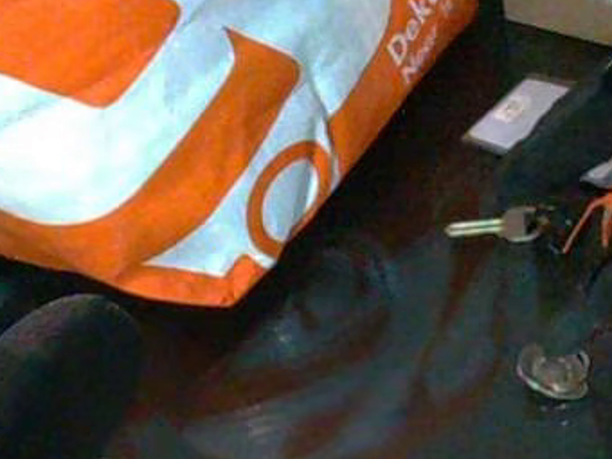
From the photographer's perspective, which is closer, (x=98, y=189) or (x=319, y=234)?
(x=98, y=189)

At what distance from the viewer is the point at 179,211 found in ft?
1.05

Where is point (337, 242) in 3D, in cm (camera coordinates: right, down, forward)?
(1.6, 0.8, 38.3)

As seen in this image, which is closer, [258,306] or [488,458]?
[488,458]

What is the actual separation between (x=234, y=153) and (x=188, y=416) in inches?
5.08

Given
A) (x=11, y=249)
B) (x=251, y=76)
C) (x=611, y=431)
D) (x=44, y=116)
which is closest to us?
(x=611, y=431)

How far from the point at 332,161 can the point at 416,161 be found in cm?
5.7

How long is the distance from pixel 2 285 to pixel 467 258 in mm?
270

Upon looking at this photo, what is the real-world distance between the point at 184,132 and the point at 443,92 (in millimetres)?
184

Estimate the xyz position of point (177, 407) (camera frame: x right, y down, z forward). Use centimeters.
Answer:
(-6.4, 8.8, 35.1)

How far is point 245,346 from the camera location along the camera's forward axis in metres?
0.36

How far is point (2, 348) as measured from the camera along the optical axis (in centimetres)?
7.4

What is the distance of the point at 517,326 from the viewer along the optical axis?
31.6 cm

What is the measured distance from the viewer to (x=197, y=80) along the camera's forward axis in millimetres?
297

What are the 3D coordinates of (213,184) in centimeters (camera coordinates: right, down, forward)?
(-4.1, -1.9, 32.2)

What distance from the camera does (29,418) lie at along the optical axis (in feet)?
0.22

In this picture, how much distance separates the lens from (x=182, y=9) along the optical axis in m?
0.28

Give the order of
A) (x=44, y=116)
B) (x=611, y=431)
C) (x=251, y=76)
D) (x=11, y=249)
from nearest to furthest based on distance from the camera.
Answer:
(x=611, y=431), (x=44, y=116), (x=251, y=76), (x=11, y=249)

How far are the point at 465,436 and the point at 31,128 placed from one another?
21.2 cm

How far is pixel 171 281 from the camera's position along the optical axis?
343 mm

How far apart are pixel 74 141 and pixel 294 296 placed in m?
0.14

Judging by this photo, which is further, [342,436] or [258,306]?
[258,306]

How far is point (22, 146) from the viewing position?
0.28m
